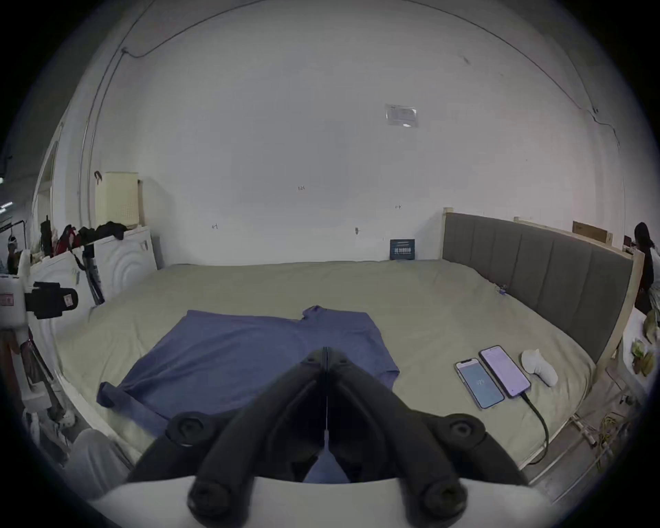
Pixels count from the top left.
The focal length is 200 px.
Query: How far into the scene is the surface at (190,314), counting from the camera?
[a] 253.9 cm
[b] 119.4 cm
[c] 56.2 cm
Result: [c]
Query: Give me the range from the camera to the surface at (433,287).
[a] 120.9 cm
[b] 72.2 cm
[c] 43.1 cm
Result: [b]
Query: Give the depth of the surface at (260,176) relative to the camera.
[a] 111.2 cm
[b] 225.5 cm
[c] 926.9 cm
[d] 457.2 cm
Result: [a]
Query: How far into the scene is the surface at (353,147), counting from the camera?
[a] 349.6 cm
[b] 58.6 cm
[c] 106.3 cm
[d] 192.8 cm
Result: [c]
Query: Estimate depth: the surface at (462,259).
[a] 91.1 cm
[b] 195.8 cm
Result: [a]
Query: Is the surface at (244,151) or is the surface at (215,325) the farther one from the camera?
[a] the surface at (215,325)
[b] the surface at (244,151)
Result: [b]
